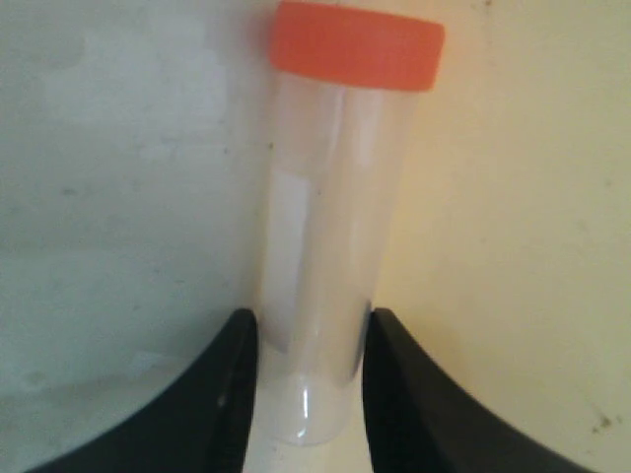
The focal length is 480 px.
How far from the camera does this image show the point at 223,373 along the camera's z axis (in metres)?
0.086

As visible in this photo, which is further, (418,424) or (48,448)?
(48,448)

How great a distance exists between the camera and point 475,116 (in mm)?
118

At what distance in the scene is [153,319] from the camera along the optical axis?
11.6cm

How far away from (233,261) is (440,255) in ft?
0.176

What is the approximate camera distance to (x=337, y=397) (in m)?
0.120

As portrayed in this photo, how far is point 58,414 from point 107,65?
0.078 meters

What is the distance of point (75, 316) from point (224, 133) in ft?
0.169

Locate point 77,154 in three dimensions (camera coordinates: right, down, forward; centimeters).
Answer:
(-4.6, -1.2, 9.6)

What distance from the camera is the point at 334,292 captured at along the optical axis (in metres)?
0.115

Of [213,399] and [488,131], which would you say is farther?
[488,131]

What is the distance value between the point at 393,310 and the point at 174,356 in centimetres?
5.8

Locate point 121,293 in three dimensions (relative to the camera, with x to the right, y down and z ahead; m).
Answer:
(-0.043, 0.017, 0.110)

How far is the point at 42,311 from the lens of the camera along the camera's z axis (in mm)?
102

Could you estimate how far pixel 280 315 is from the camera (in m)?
0.117

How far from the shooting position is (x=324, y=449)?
14.9cm

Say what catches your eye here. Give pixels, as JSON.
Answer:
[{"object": "orange-capped tube", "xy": [330, 227]}]

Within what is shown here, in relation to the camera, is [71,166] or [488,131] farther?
[488,131]
